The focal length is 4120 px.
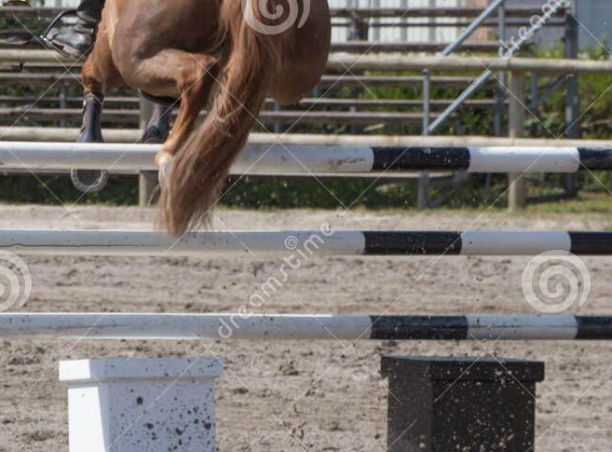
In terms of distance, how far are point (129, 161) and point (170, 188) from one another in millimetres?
935

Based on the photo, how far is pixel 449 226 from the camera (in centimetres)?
2904

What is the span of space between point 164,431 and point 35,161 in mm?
1021

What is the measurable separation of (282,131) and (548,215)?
4621 mm

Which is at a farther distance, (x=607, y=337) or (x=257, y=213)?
(x=257, y=213)

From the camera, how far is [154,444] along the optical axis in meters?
13.8

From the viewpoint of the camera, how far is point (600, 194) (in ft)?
109

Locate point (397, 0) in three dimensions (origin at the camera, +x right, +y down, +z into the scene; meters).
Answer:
(0.93, -2.29, 41.86)

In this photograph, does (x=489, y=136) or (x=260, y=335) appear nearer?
(x=260, y=335)

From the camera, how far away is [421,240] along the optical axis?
46.6 ft

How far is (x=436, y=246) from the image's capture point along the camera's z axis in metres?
14.1

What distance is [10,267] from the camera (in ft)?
84.2

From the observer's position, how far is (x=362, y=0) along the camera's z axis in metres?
39.3

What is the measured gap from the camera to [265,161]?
13.3 m

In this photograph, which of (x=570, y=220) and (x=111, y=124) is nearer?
(x=570, y=220)

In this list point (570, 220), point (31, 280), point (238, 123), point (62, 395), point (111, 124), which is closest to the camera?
point (238, 123)

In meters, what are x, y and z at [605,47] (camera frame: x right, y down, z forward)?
(2.41, -1.44, 33.33)

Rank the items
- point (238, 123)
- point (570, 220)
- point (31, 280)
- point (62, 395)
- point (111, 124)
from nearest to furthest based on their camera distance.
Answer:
point (238, 123) → point (62, 395) → point (31, 280) → point (570, 220) → point (111, 124)

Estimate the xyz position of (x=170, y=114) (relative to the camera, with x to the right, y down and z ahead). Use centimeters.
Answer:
(-48, -40, 1457)

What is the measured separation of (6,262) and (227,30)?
13.3 metres

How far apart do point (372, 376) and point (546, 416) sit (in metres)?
1.54

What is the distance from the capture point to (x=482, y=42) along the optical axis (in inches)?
1468

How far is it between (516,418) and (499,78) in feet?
64.7
